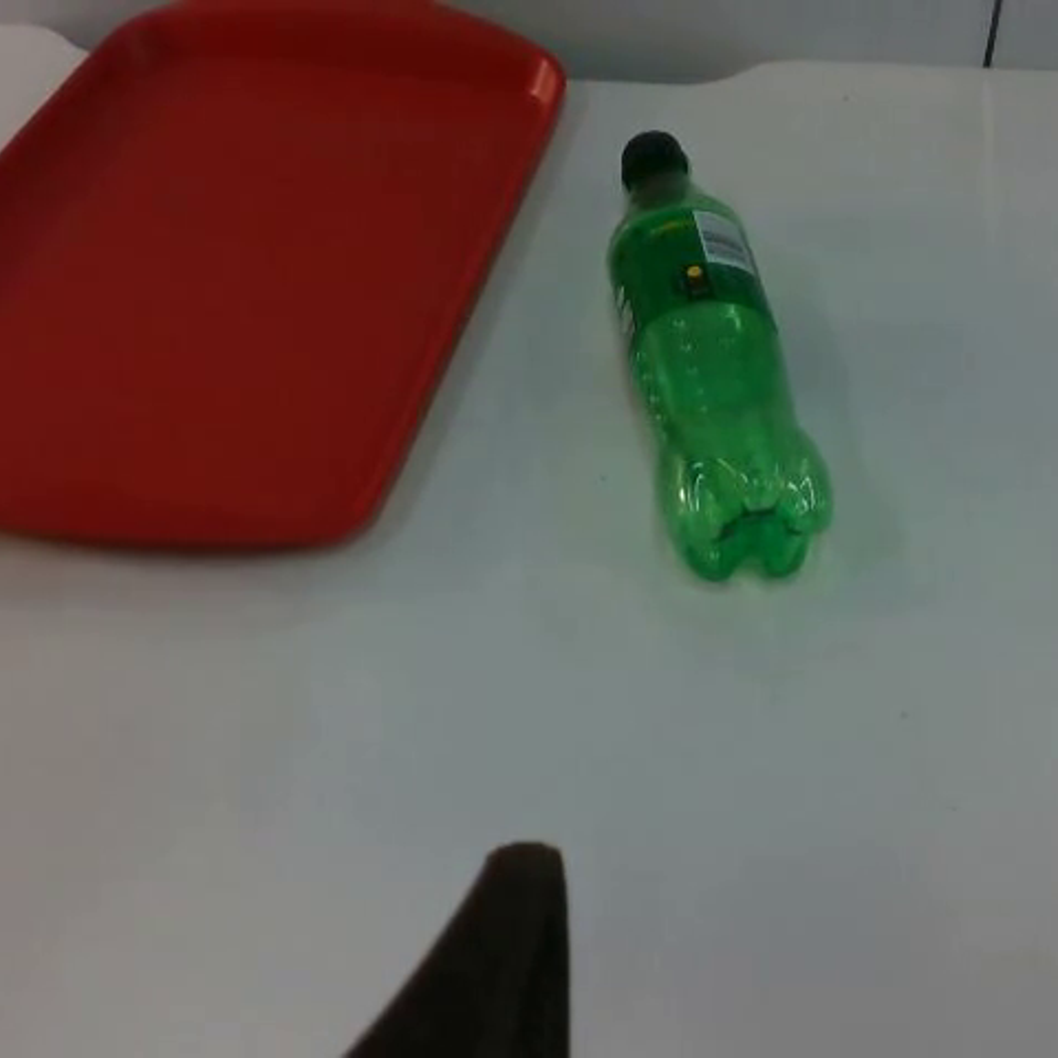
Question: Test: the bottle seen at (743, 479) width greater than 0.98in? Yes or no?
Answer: yes

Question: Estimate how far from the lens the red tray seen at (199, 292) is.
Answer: 23.8in

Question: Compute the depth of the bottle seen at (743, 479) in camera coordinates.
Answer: 18.3in

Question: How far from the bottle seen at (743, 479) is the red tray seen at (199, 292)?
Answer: 11.3in

